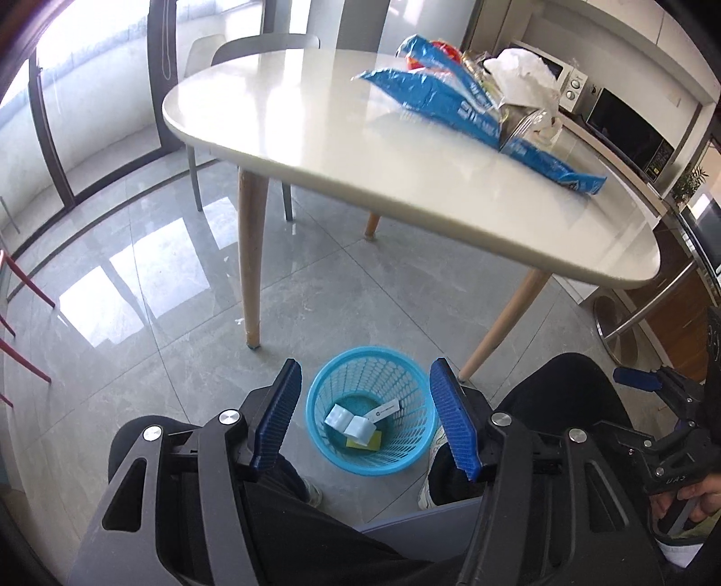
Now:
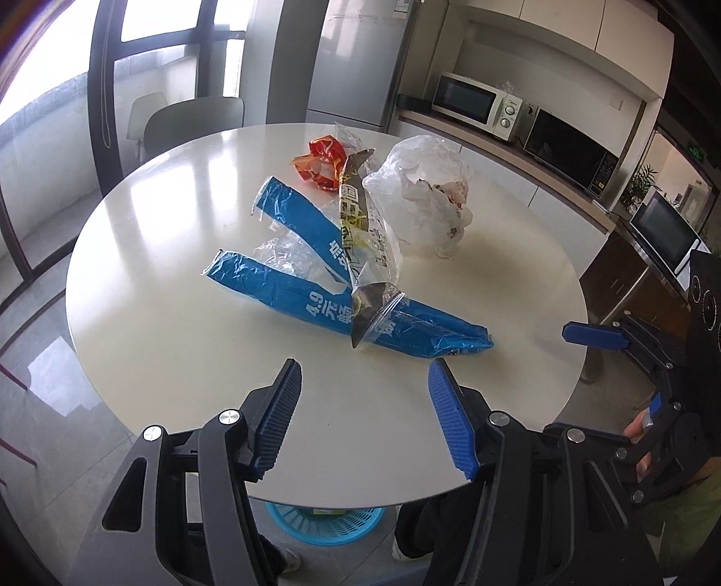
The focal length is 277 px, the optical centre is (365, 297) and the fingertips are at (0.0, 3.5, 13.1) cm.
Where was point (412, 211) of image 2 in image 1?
[526, 88]
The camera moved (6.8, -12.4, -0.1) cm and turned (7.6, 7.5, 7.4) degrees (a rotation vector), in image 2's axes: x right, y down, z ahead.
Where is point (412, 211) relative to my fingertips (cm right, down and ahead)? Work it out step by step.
In image 1: (526, 88)
Lens distortion: too large to triangulate
Depth ≈ 22.7 cm
Right of the camera ≈ 4.0 cm
Down from the camera ≈ -7.4 cm
From the fingertips = (right, down, depth) - fingertips = (4.0, -7.4, 22.7) - (0.0, 3.5, 13.1) = (4.0, -10.9, 9.6) cm
Is that point where the fingertips would close? no
